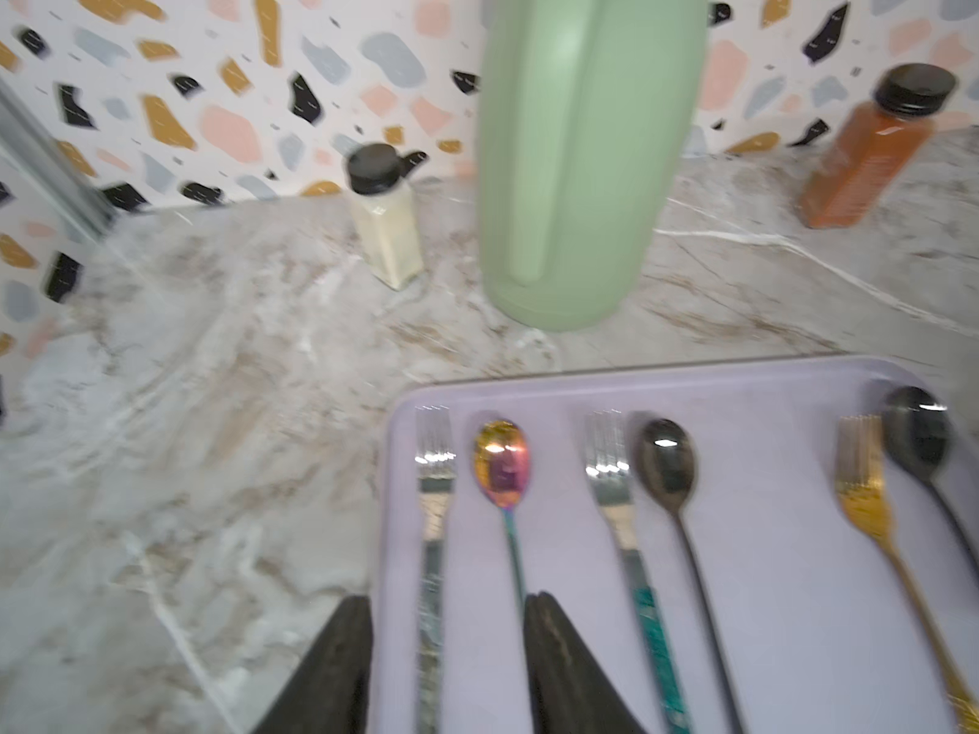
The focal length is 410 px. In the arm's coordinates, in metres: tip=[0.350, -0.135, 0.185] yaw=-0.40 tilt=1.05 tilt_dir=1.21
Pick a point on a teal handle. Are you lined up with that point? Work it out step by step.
Teal handle: at (632, 561)
Where the gripper would land, going straight down: (475, 643)
Gap right in the picture ≈ 0.097 m
Gap up in the picture ≈ 0.040 m
Picture right, in the arm's axes = (cos(yaw), sin(yaw)) = (cos(-0.40), sin(-0.40)) = (0.921, -0.389)
Picture up, in the arm's axes = (-sin(yaw), cos(yaw)) = (0.389, 0.921)
Move = gap right × picture right + gap up × picture up = 0.097 × (0.921, -0.389) + 0.040 × (0.389, 0.921) = (0.105, -0.001) m
Goal = tip + move = (0.350, -0.135) + (0.105, -0.001) = (0.455, -0.136) m
Distance to move = √(0.105² + (-0.001)²) = 0.105 m
Lined up (within 0.02 m)? 0.105 ≥ 0.02, so no
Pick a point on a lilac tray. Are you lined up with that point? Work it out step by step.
Lilac tray: at (832, 663)
Where the gripper would land, going straight down: (475, 643)
Gap right in the picture ≈ 0.192 m
Gap up in the picture ≈ -0.009 m
Picture right, in the arm's axes = (cos(yaw), sin(yaw)) = (cos(-0.40), sin(-0.40)) = (0.921, -0.389)
Picture up, in the arm's axes = (-sin(yaw), cos(yaw)) = (0.389, 0.921)
Move = gap right × picture right + gap up × picture up = 0.192 × (0.921, -0.389) + (-0.009) × (0.389, 0.921) = (0.173, -0.083) m
Goal = tip + move = (0.350, -0.135) + (0.173, -0.083) = (0.523, -0.218) m
Distance to move = √(0.173² + (-0.083)²) = 0.192 m
Lined up (within 0.02 m)? 0.192 ≥ 0.02, so no
